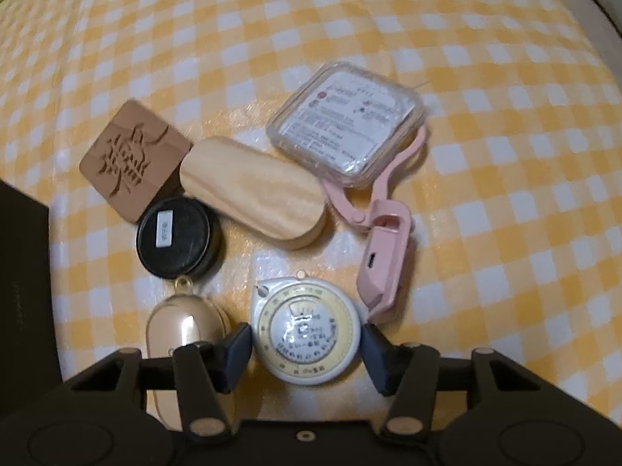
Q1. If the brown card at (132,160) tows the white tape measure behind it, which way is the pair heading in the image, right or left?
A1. left

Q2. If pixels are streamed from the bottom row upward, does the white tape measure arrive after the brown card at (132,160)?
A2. no

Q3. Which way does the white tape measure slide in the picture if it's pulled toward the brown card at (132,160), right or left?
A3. left

